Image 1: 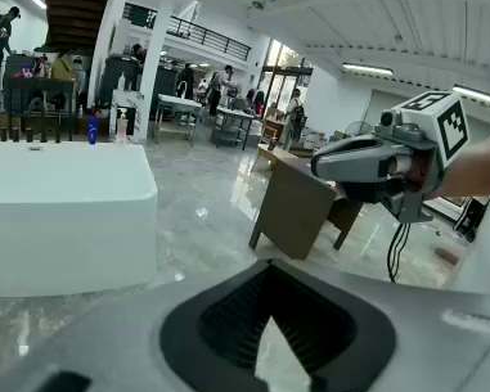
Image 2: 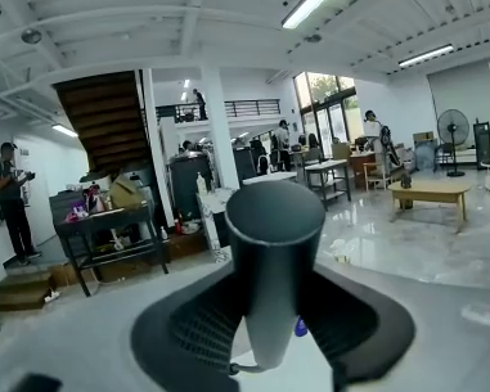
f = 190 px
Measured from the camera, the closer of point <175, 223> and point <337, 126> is point <175, 223>.
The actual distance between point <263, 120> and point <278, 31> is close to 10.5 feet.
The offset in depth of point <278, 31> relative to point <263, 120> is -10.5 feet.
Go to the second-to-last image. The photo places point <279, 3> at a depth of 7.0 feet.
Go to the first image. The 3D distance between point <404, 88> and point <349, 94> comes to 5.4 feet.
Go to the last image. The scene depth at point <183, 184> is 8.9 feet.
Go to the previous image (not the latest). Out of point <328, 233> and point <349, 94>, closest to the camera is point <328, 233>.
